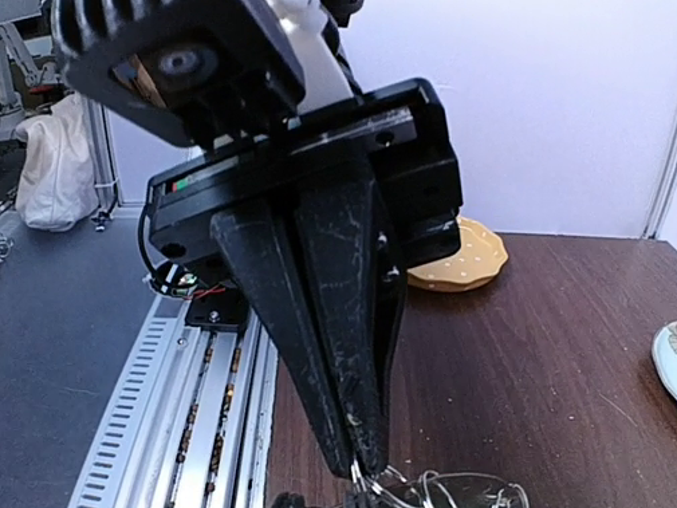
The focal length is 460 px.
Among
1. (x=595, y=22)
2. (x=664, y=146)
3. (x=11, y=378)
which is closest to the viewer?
(x=11, y=378)

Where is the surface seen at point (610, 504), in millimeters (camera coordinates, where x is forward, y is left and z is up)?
(300, -235, -210)

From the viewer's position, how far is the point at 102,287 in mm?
523

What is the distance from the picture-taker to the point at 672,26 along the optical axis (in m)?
0.579

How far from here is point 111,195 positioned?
27.19 inches

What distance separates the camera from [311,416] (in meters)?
0.109

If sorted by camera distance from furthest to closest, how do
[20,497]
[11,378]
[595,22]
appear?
[595,22], [11,378], [20,497]

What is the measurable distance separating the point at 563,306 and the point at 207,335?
436 millimetres

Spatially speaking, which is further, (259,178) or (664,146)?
(664,146)

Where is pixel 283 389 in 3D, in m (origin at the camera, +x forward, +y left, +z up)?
(0.412, 0.051, -0.127)

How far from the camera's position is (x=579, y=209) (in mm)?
764

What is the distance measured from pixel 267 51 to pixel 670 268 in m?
0.802

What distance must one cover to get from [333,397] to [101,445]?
32.8 cm

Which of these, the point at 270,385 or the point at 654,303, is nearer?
the point at 270,385

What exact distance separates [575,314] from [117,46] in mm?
581

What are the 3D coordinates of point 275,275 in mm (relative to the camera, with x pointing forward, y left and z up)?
(117, 16, -6)

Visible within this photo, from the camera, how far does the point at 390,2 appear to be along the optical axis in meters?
0.583

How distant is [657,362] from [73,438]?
0.601m

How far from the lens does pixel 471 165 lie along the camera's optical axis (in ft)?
2.356

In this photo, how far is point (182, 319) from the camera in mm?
484

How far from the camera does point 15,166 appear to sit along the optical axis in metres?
3.028

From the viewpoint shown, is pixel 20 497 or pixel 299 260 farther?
pixel 20 497

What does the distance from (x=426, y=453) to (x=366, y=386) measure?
0.949 ft
